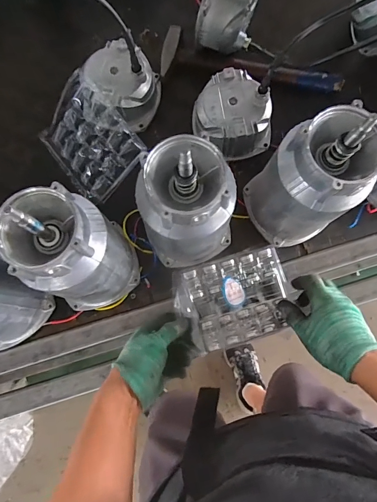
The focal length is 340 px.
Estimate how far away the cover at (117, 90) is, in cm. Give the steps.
Endpoints: (95, 52), (151, 122)
True size ≈ 15.3 cm
Size in pixels = √((151 − 95)² + (122 − 52)²) = 90 px
Distance = focal length × true size ÷ size in pixels = 340 × 15.3 ÷ 90 = 57.8 cm
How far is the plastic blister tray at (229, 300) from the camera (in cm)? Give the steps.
Endpoints: (174, 310), (286, 279)
True size ≈ 17.5 cm
Size in pixels = √((286 − 174)² + (310 − 279)²) = 116 px
Distance = focal length × true size ÷ size in pixels = 340 × 17.5 ÷ 116 = 51.3 cm
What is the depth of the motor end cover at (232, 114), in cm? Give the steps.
Endpoints: (232, 67), (232, 161)
True size ≈ 15.4 cm
Size in pixels = 161 − 67 = 94 px
Distance = focal length × true size ÷ size in pixels = 340 × 15.4 ÷ 94 = 55.7 cm
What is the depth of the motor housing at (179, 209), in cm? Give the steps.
Endpoints: (186, 134), (186, 267)
True size ≈ 17.0 cm
Size in pixels = 267 − 134 = 133 px
Distance = focal length × true size ÷ size in pixels = 340 × 17.0 ÷ 133 = 43.5 cm
